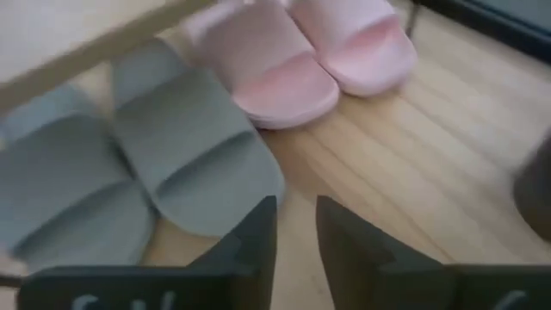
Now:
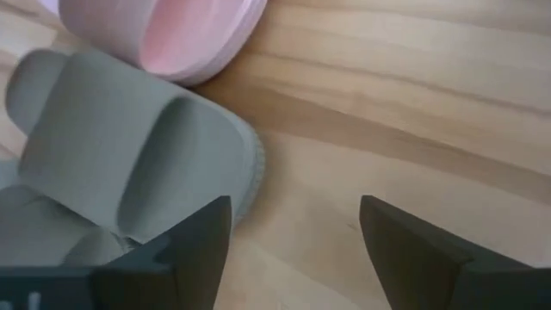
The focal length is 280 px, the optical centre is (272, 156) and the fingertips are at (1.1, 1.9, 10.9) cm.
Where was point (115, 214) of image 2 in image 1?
[160, 183]
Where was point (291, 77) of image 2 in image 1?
[324, 162]
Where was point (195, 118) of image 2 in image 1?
[250, 150]
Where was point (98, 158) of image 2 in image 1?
[173, 139]
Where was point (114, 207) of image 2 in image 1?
[163, 177]
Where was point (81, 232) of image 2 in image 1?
[118, 178]
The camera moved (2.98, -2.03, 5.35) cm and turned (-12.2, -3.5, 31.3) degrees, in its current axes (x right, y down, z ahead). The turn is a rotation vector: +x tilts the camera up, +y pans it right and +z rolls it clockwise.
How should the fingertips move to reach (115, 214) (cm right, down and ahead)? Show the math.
Match in image 1: (160, 183)
Lens distortion: small
Corrected for the turn = (160, 183) rotated by (12.2, 3.5, -31.3) degrees = (194, 174)
Disparity in x = 194 - 115 = 79 px
Pixels from centre = 194 - 272 = -78 px
Depth = (focal length * move right - pixels from centre * move ahead) / disparity = (280 * 2.98 - (-78) * 5.35) / 79 = (834.4 - (-417.3)) / 79 = 1251.7 / 79 = 15.8 cm
Right of the camera = (x - centre x) * depth / focal length = (115 - 272) * 15.8 / 280 = -8.9 cm
Down from the camera = (y - centre y) * depth / focal length = (214 - 156) * 15.8 / 280 = 3.3 cm
Offset = (right, down, depth) - fingertips = (-8.9, 3.3, 15.8) - (1.1, 1.9, 10.9) = (-10.0, 1.4, 4.9) cm
Between the fingers? no
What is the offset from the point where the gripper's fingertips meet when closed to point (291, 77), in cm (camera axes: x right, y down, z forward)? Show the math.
Match in image 1: (324, 162)
Lens distortion: small
Corrected for the turn = (324, 162) rotated by (12.2, 3.5, -31.3) degrees = (322, 70)
Disparity in x = 322 - 291 = 31 px
Pixels from centre = 322 - 272 = 50 px
Depth = (focal length * move right - pixels from centre * move ahead) / disparity = (280 * 2.98 - 50 * 5.35) / 31 = (834.4 - 267.5) / 31 = 566.9 / 31 = 18.3 cm
Right of the camera = (x - centre x) * depth / focal length = (291 - 272) * 18.3 / 280 = 1.2 cm
Down from the camera = (y - centre y) * depth / focal length = (77 - 156) * 18.3 / 280 = -5.2 cm
Offset = (right, down, depth) - fingertips = (1.2, -5.2, 18.3) - (1.1, 1.9, 10.9) = (0.1, -7.1, 7.4) cm
Between the fingers? no
